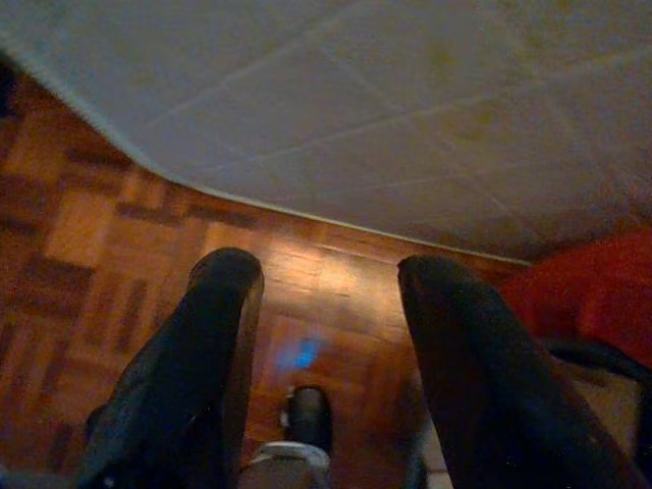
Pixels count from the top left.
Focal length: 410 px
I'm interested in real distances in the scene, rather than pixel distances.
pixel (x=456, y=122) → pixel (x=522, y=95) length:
5.4 cm
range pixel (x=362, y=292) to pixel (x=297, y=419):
22.5 cm
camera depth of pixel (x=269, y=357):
70.7 cm
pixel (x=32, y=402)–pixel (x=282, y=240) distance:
51.7 cm
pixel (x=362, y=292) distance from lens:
70.8 cm
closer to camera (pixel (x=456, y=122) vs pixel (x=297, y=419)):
pixel (x=456, y=122)
